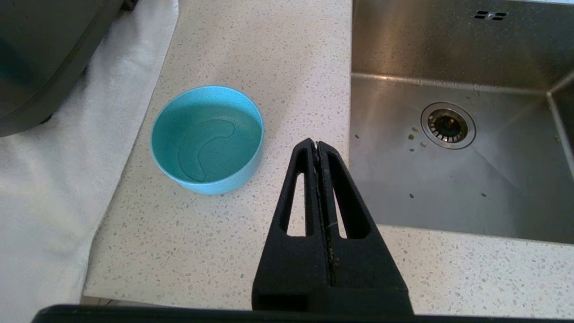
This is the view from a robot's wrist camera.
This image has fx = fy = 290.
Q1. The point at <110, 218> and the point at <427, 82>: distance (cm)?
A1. Roughly 67.6cm.

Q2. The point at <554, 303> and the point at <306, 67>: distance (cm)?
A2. Roughly 37.4cm.

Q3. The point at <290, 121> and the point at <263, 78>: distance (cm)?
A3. Roughly 7.6cm.

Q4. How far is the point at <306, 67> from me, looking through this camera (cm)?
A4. Roughly 39.7cm.

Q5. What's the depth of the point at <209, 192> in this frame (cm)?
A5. Roughly 29.4cm.

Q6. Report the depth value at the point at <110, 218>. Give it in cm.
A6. Roughly 30.7cm.

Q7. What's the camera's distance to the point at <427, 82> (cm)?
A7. Roughly 67.4cm.

